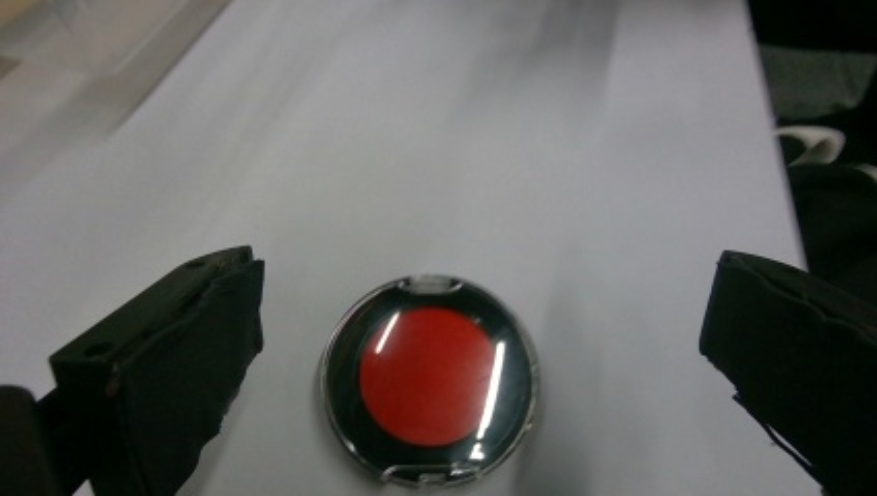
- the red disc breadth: 1.4 inches
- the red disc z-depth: 5.1 inches
